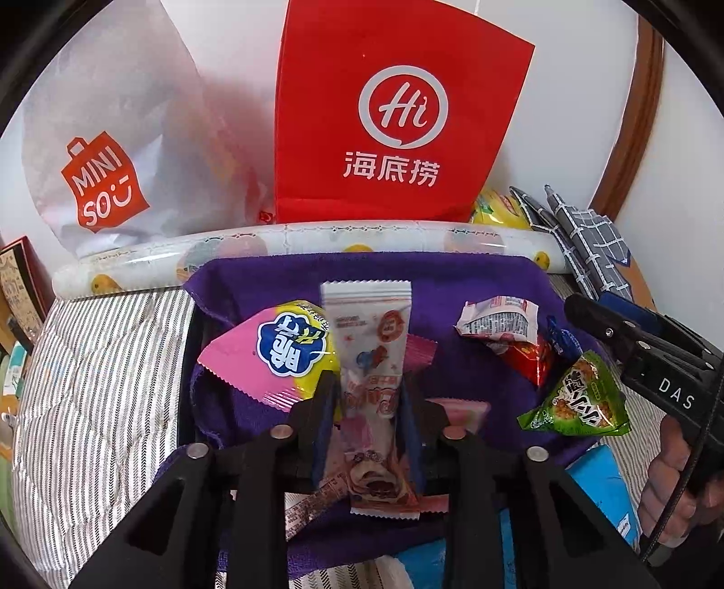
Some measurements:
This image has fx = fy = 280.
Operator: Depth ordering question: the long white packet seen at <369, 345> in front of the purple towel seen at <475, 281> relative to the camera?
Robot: yep
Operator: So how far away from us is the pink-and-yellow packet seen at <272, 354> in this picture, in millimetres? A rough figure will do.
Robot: 133 mm
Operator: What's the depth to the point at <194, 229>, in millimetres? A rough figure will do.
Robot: 211 mm
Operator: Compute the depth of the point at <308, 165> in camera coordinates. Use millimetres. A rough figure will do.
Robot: 230 mm
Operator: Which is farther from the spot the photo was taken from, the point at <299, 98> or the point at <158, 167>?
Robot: the point at <299, 98>
